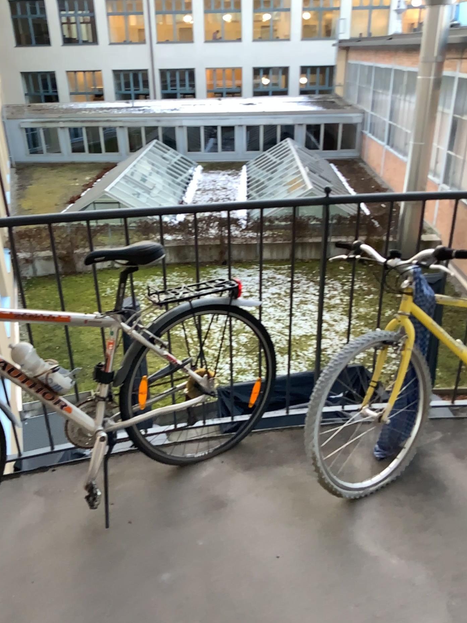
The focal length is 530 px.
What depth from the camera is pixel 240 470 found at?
2124 millimetres

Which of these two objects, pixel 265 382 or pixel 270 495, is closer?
pixel 270 495

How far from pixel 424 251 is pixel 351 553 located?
3.42 ft

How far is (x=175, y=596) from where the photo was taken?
5.36ft

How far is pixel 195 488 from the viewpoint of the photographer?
2.04 m

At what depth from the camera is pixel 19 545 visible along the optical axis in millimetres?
1803

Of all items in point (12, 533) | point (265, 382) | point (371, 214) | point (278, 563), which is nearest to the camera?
point (278, 563)

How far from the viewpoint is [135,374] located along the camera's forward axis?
1.96 m

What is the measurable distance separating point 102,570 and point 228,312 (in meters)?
0.99

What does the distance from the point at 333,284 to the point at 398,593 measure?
1.16 m

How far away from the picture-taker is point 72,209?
1.84 m

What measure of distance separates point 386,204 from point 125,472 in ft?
4.84

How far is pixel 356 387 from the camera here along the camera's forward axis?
194 centimetres

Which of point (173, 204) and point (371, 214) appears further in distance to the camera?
point (371, 214)

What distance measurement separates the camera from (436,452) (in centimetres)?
220

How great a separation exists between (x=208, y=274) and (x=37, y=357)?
701 millimetres

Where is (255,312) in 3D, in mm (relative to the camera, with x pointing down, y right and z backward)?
(3, 90, -2126)

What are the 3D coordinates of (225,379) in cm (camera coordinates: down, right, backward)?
(28, -3, -221)

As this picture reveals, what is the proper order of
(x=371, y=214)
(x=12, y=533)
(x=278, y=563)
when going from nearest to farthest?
1. (x=278, y=563)
2. (x=12, y=533)
3. (x=371, y=214)

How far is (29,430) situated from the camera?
6.96 feet

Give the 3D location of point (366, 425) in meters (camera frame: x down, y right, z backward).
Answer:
(0.44, 0.51, -2.06)

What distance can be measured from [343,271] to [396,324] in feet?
1.13

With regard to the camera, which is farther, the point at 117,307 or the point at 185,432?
the point at 185,432
